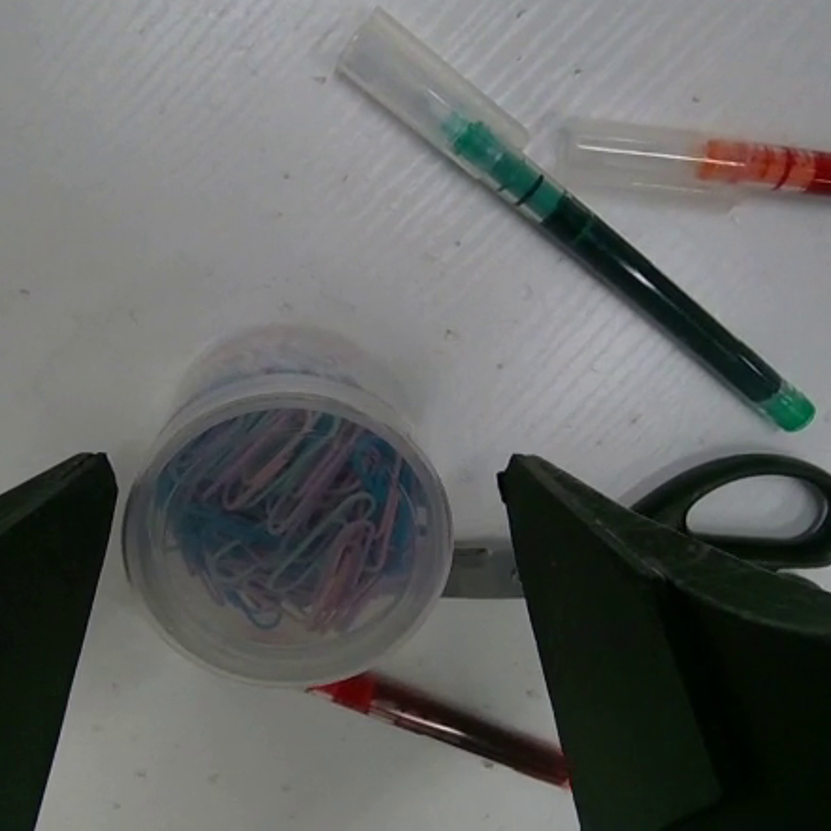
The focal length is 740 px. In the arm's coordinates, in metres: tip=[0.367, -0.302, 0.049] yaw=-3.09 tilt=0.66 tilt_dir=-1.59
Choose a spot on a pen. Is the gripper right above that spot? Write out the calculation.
Pen: pixel (389, 63)
Spot straight below the gripper: (308, 469)
Gap right in the picture ≈ 0.018 m
Gap up in the picture ≈ 0.081 m
Picture right, in the arm's axes = (cos(yaw), sin(yaw)) = (cos(-3.09), sin(-3.09)) = (-0.999, -0.052)
Picture up, in the arm's axes = (-sin(yaw), cos(yaw)) = (0.052, -0.999)
Move = gap right × picture right + gap up × picture up = 0.018 × (-0.999, -0.052) + 0.081 × (0.052, -0.999) = (-0.014, -0.082) m
Target = tip + move = (0.367, -0.302) + (-0.014, -0.082) = (0.353, -0.384) m
Distance to move = √((-0.014)² + (-0.082)²) = 0.083 m
Lined up (within 0.02 m)? 0.083 ≥ 0.02, so no
